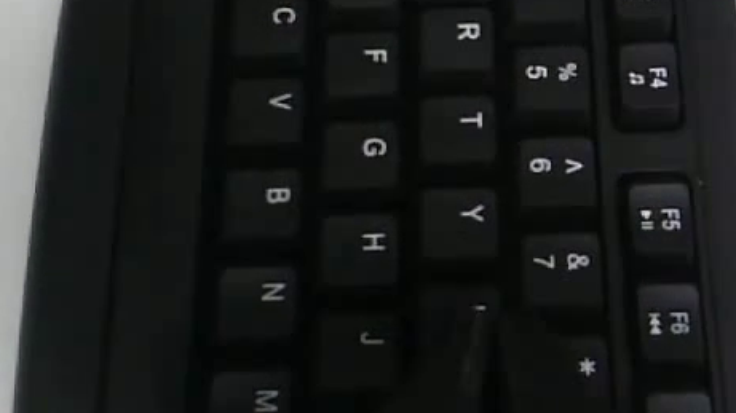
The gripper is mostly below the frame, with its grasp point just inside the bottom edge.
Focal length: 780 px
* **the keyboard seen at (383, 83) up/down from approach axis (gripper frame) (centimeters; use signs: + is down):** -4
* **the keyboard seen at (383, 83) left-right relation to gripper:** left
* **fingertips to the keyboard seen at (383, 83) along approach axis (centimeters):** 5
